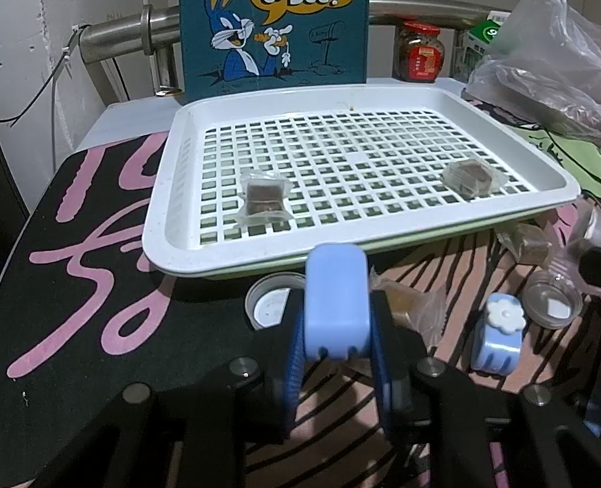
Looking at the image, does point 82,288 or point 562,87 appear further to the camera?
point 562,87

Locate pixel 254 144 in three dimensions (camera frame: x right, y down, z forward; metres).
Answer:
(-0.043, -0.090, 0.315)

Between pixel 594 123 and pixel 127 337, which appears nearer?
pixel 127 337

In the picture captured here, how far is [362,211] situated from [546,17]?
1.272 ft

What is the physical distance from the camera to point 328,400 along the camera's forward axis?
151 mm

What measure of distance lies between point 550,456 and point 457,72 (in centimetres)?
67.1

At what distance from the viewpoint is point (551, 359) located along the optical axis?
15.0 centimetres

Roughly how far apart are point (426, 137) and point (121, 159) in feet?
1.028

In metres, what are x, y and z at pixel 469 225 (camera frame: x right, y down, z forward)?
(0.098, -0.009, 0.190)

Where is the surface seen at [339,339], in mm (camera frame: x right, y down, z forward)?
(11, 28, 102)

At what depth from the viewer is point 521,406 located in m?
0.062

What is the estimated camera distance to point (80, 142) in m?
0.419

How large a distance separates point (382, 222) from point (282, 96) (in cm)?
23.5

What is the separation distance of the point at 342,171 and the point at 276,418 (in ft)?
0.748

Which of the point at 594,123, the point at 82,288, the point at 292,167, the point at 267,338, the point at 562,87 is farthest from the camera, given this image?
the point at 562,87

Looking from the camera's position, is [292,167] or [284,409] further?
[292,167]

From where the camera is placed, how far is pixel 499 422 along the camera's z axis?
0.065 metres

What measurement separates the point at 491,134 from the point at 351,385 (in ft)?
0.927

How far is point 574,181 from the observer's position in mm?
219

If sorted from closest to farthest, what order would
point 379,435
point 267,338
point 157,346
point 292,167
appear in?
point 267,338 < point 379,435 < point 157,346 < point 292,167

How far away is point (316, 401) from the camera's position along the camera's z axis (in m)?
0.151

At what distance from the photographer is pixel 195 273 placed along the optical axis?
0.168 meters

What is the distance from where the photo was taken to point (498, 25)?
0.458m
